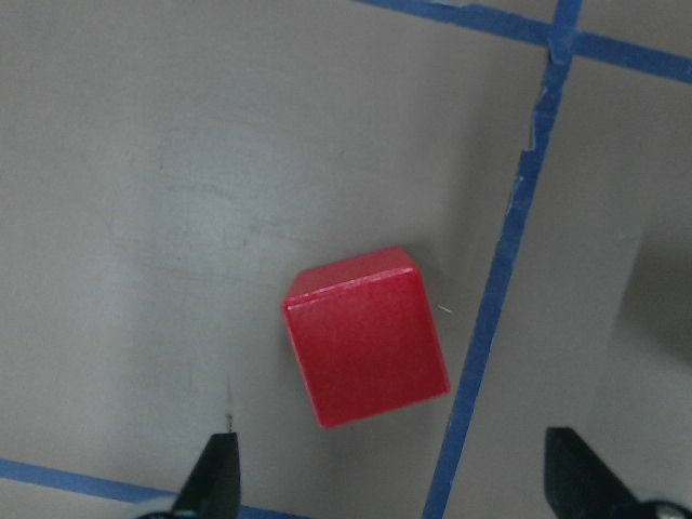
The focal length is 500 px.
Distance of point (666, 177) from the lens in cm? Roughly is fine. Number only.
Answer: 21
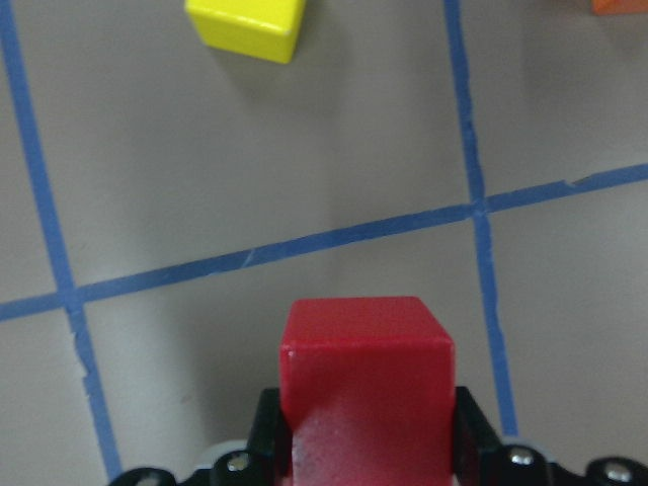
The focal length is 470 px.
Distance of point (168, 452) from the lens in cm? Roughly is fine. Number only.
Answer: 28
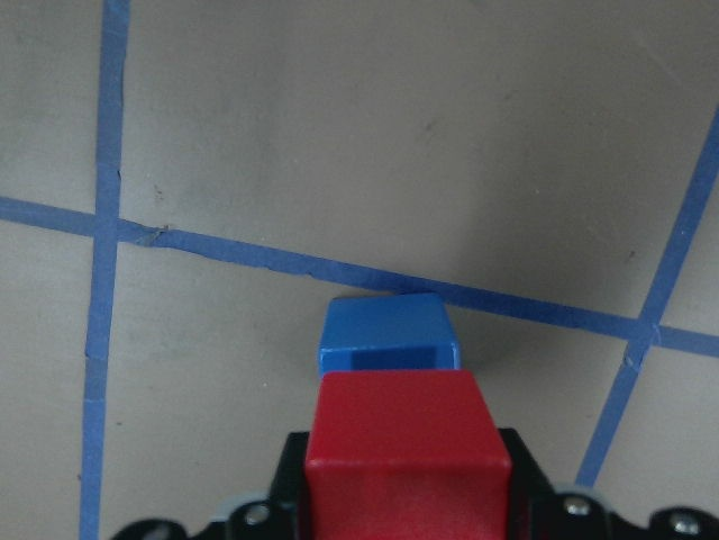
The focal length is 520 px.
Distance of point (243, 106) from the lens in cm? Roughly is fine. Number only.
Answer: 20
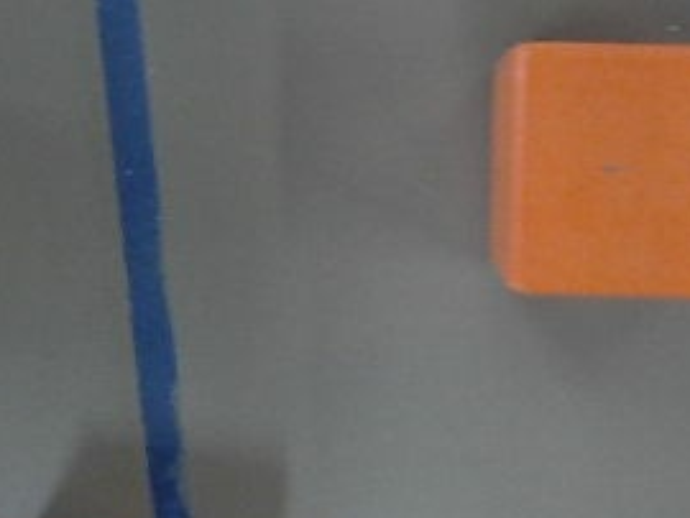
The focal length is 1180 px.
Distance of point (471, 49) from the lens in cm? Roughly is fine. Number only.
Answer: 28
